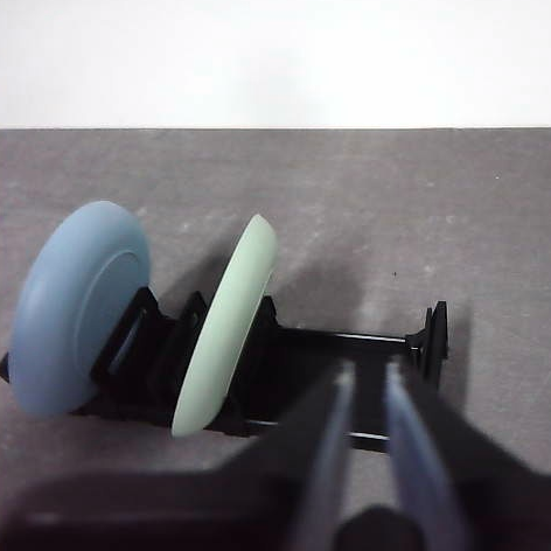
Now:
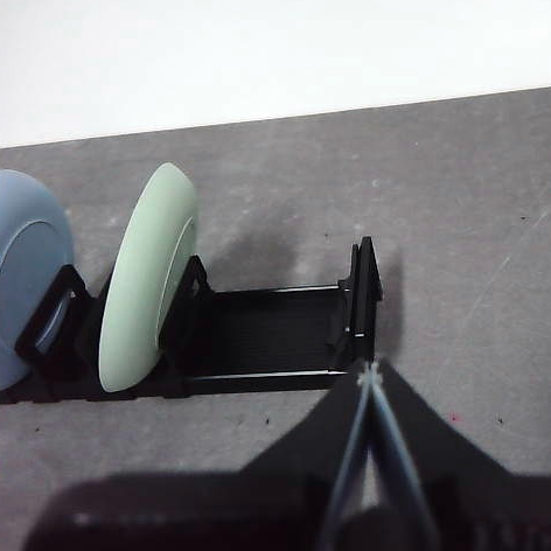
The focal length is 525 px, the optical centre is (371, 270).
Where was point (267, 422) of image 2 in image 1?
hidden
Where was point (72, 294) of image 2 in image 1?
[144, 311]
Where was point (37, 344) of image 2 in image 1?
[109, 368]
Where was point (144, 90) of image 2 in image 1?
[224, 88]
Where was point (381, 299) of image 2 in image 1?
[446, 357]
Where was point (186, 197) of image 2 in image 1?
[271, 252]
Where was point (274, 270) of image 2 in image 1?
[340, 306]
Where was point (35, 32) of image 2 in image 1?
[123, 20]
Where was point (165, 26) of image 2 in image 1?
[252, 28]
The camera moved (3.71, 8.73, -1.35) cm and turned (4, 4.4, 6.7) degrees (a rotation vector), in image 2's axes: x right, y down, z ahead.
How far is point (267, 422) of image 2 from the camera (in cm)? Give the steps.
Match in image 1: hidden, so can't triangulate
Depth ≈ 45.5 cm
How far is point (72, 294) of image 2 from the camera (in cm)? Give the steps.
Match in image 1: (144, 311)
Lens distortion: small
With the camera's turn undone = (144, 311) rotated by (-4, -4.4, -6.7) degrees = (101, 380)
Parallax in y = 380 - 294 = 86 px
Pixels from centre = 380 - 270 = 110 px
Depth = (focal length · move down - pixels from centre · move ahead) / parallax = (525 · 8.73 - 110 · (-1.35)) / 86 = (4583.25 - (-148.5)) / 86 = 4731.75 / 86 = 55.0 cm
